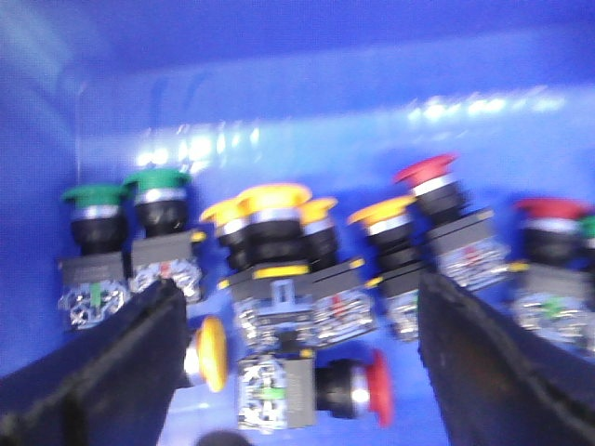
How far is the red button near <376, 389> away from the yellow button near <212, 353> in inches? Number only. 3.3
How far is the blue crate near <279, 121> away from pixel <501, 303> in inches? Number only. 6.8
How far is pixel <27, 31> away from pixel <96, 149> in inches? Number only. 3.0
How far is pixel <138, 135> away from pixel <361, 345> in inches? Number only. 7.4
